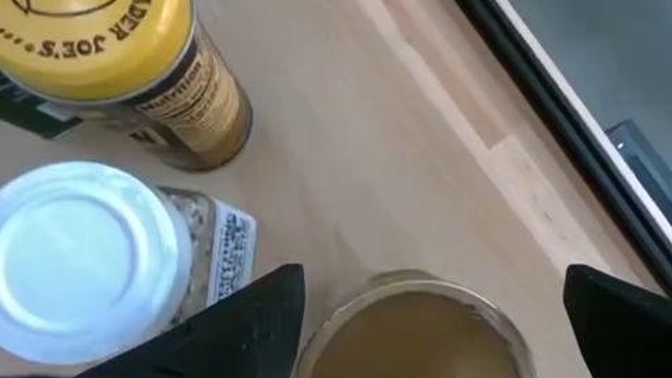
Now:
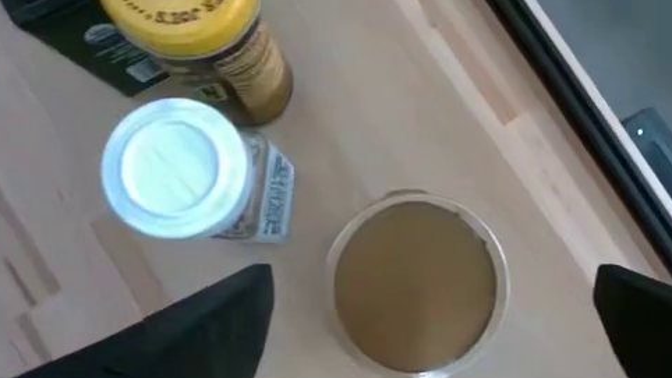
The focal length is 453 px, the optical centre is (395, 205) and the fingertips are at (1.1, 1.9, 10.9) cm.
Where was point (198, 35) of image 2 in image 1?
[107, 72]
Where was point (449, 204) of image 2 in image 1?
[452, 289]
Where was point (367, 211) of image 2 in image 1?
[344, 305]
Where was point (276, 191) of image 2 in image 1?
[230, 260]
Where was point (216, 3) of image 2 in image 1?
[129, 28]
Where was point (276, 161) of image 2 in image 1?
[228, 222]
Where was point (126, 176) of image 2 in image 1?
out of view
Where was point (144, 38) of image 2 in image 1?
[27, 78]
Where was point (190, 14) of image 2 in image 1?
[91, 44]
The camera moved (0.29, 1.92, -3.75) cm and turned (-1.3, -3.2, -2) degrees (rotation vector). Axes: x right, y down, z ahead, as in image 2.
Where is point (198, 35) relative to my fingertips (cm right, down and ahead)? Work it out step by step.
Match in image 1: (107, 72)
Lens distortion: small
Without the rotation = (107, 72) rotated by (1.3, 3.2, 2) degrees = (144, 56)
Parallax in x = 144 - 198 = -54 px
Pixels from centre = 144 - 395 = -251 px
Depth = (focal length * move right - pixels from centre * move ahead) / parallax = (453 * 0.29 - (-251) * (-3.75)) / (-54) = (131.37 - 941.25) / (-54) = -809.88 / (-54) = 15.0 cm
Right of the camera = (x - centre x) * depth / focal length = (198 - 395) * 15.0 / 453 = -6.5 cm
Down from the camera = (y - centre y) * depth / focal length = (35 - 205) * 15.0 / 453 = -5.6 cm
From the fingertips = (right, down, depth) - fingertips = (-6.5, -5.6, 15.0) - (1.1, 1.9, 10.9) = (-7.6, -7.5, 4.1) cm
Between the fingers? no
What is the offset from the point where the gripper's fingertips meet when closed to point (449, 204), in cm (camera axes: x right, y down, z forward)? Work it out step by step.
Match in image 1: (452, 289)
Lens distortion: small
Without the rotation = (452, 289) rotated by (1.3, 3.2, 2) degrees = (475, 281)
Parallax in y = 281 - 204 = 77 px
Pixels from centre = 281 - 205 = 76 px
Depth = (focal length * move down - pixels from centre * move ahead) / parallax = (453 * 1.92 - 76 * (-3.75)) / 77 = (869.76 - (-285)) / 77 = 1154.76 / 77 = 15.0 cm
Right of the camera = (x - centre x) * depth / focal length = (449 - 395) * 15.0 / 453 = 1.8 cm
Down from the camera = (y - centre y) * depth / focal length = (204 - 205) * 15.0 / 453 = 0.0 cm
From the fingertips = (right, down, depth) - fingertips = (1.8, 0.0, 15.0) - (1.1, 1.9, 10.9) = (0.7, -1.9, 4.1) cm
Between the fingers? no
